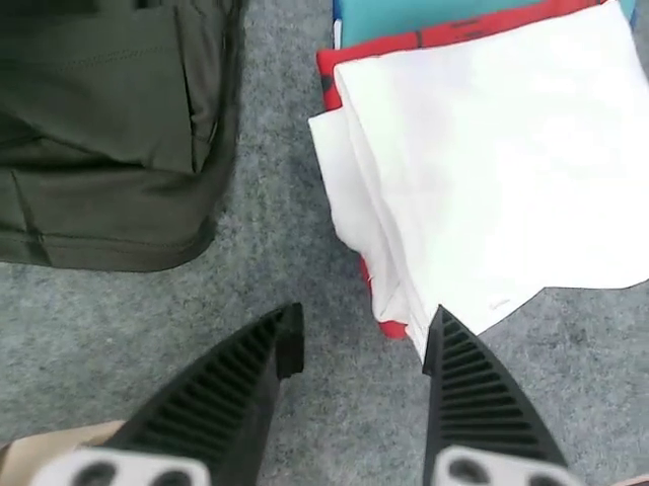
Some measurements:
The straight-line distance between the spot at pixel (630, 415) and the white shirt at pixel (487, 152) is nine inches.
The camera sees the spot at pixel (45, 305) at a depth of nine inches.
Relative to the camera, the white shirt at pixel (487, 152) sits at a depth of eight inches.
